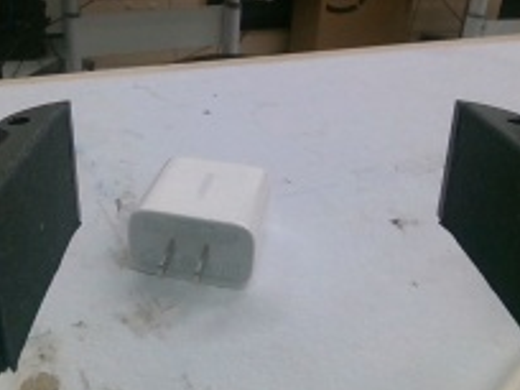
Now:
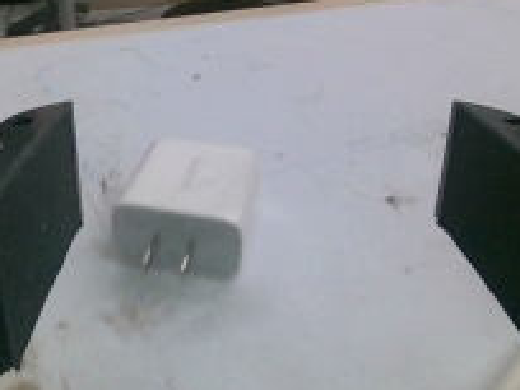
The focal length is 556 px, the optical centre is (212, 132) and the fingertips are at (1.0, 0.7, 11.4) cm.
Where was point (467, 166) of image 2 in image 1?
[471, 166]
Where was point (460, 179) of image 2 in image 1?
[463, 179]
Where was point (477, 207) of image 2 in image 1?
[480, 207]
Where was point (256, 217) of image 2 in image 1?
[266, 233]
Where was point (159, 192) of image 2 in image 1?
[174, 200]
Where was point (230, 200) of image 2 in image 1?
[243, 208]
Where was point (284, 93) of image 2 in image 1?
[291, 128]
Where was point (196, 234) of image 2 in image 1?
[211, 240]
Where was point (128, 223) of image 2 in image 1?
[145, 229]
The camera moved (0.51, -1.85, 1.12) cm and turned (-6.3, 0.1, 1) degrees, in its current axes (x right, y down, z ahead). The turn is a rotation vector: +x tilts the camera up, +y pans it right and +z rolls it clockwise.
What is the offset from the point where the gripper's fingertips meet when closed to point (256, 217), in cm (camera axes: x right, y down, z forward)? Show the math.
In image 1: (266, 233)
Lens distortion: small
Without the rotation = (266, 233) rotated by (6.3, -0.1, -1) degrees = (265, 170)
Shift in y = 170 - 217 = -47 px
Pixels from centre = 170 - 132 = 38 px
Depth = (focal length * move down - pixels from centre * move ahead) / shift = (556 * (-1.85) - 38 * 1.12) / (-47) = (-1028.6 - 42.56) / (-47) = -1071.16 / (-47) = 22.8 cm
Right of the camera = (x - centre x) * depth / focal length = (256 - 212) * 22.8 / 556 = 1.8 cm
Down from the camera = (y - centre y) * depth / focal length = (217 - 132) * 22.8 / 556 = 3.5 cm
Offset = (right, down, depth) - fingertips = (1.8, 3.5, 22.8) - (1.0, 0.7, 11.4) = (0.8, 2.8, 11.4) cm
Would the fingertips close on that exact spot? no
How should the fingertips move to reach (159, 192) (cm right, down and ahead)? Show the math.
In image 1: (174, 200)
Lens distortion: small
Without the rotation = (174, 200) rotated by (6.3, -0.1, -1) degrees = (174, 139)
Shift in y = 139 - 192 = -53 px
Pixels from centre = 139 - 132 = 7 px
Depth = (focal length * move down - pixels from centre * move ahead) / shift = (556 * (-1.85) - 7 * 1.12) / (-53) = (-1028.6 - 7.84) / (-53) = -1036.44 / (-53) = 19.6 cm
Right of the camera = (x - centre x) * depth / focal length = (159 - 212) * 19.6 / 556 = -1.9 cm
Down from the camera = (y - centre y) * depth / focal length = (192 - 132) * 19.6 / 556 = 2.1 cm
Offset = (right, down, depth) - fingertips = (-1.9, 2.1, 19.6) - (1.0, 0.7, 11.4) = (-2.9, 1.4, 8.2) cm
Would the fingertips close on that exact spot? no
